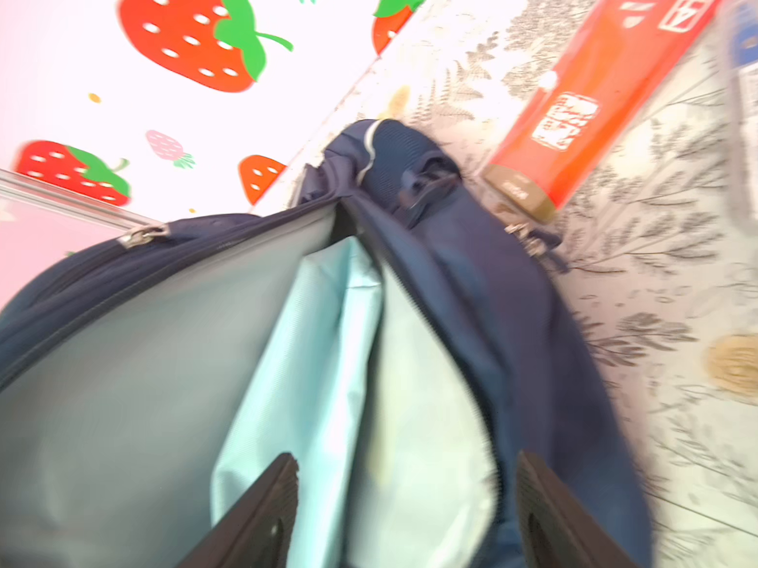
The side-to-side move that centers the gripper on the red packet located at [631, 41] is 15.2 centimetres to the right.
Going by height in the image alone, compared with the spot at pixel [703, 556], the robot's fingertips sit higher.
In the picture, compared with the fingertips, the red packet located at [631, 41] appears higher.
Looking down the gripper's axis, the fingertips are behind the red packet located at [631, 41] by 19.7 centimetres.
